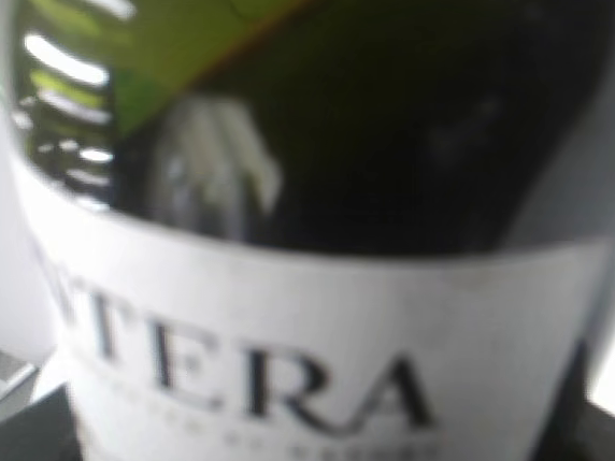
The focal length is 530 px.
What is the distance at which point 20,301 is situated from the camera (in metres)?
0.574

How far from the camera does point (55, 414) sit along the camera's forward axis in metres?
0.077

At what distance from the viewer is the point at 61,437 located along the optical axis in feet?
0.234

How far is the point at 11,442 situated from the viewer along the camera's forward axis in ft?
0.230
